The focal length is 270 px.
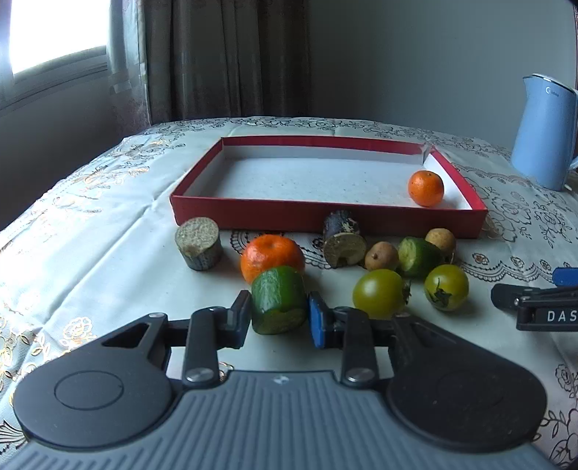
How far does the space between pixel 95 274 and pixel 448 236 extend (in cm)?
31.2

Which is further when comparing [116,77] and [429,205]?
[116,77]

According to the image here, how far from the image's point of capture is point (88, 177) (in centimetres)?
37.7

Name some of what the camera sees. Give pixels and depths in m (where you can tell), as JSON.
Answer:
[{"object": "light blue kettle", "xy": [543, 133]}, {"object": "red tray", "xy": [200, 208], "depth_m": 0.235}]

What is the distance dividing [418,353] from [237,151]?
37.3 centimetres

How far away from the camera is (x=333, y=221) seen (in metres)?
0.214

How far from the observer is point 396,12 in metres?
0.794

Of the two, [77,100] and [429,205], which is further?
[77,100]

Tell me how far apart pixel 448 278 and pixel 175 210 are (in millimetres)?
234

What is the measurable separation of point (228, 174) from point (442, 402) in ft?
1.117

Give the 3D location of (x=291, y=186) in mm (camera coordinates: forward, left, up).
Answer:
(316, -3, 57)

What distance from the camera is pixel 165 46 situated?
578mm

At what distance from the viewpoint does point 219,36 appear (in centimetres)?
70.2

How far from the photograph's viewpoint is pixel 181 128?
1.879ft

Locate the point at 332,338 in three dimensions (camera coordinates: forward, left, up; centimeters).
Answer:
(9.6, -1.6, -3.8)

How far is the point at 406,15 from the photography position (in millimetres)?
780

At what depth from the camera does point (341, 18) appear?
3.060 feet
